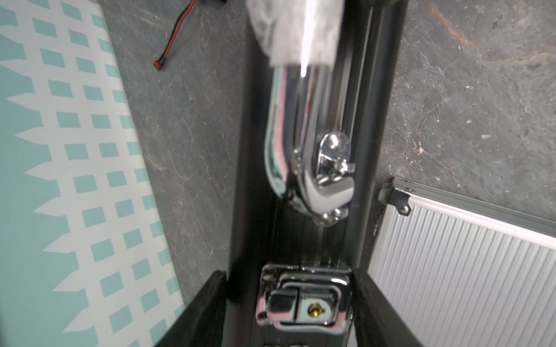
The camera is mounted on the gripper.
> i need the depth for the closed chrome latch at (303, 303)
about 3.1 inches
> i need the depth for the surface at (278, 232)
about 3.0 inches
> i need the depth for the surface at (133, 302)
about 17.2 inches
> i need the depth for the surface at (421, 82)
about 8.4 inches
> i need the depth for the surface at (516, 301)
about 6.1 inches
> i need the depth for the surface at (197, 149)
about 15.4 inches
